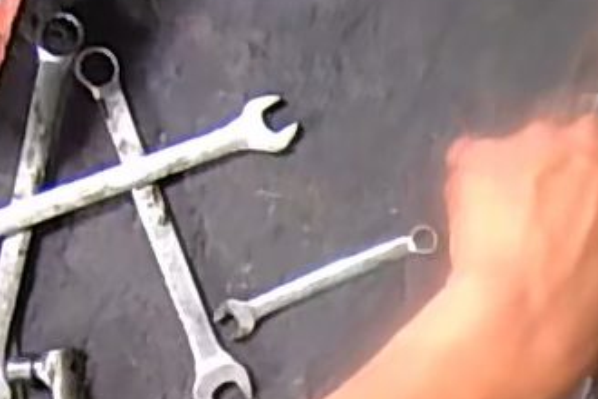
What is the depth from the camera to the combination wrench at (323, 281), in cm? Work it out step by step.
Edge pixels: (215, 322), (438, 236)
Physical span parallel to the image plane ≈ 23.8 cm
Apparent span = √((438 - 215)² + (322 - 236)²) = 239 px
Focal length ≈ 1010 px
Distance = focal length × physical span / apparent span = 1010 × 23.8 / 239 = 100.6 cm
